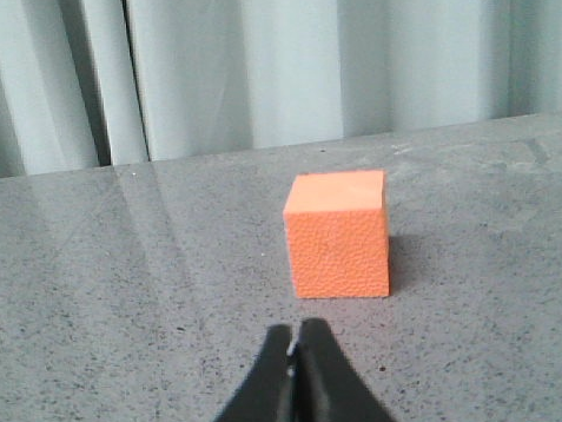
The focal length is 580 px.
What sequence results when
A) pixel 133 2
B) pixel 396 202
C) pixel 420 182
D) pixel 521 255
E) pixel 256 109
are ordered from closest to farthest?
pixel 521 255, pixel 396 202, pixel 420 182, pixel 133 2, pixel 256 109

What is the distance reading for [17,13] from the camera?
622mm

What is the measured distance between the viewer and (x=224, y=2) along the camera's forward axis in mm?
625

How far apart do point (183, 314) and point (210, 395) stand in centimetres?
8.4

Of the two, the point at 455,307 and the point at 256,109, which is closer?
the point at 455,307

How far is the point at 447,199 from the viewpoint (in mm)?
477

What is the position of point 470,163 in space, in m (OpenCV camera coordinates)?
(0.180, -0.045, 0.548)

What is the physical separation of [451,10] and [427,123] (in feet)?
0.414

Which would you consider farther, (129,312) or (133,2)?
(133,2)

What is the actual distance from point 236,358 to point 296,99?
40.3 cm

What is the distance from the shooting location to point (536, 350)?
29.0 cm

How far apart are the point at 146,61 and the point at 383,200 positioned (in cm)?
39.2

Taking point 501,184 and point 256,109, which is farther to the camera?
point 256,109

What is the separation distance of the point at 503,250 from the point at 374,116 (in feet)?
1.054

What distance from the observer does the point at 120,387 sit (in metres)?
0.310

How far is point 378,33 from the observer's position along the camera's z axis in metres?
0.638

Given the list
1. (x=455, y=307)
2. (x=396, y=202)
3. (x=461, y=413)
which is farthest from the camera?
(x=396, y=202)

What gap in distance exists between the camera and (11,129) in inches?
28.50

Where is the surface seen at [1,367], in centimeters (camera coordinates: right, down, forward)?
(-16.1, 9.0, 34.2)

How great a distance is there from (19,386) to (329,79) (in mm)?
451

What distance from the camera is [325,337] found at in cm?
10.4

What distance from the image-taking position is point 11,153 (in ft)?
2.422

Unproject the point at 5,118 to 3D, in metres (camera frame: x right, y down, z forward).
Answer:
(-0.335, -0.113, 0.720)
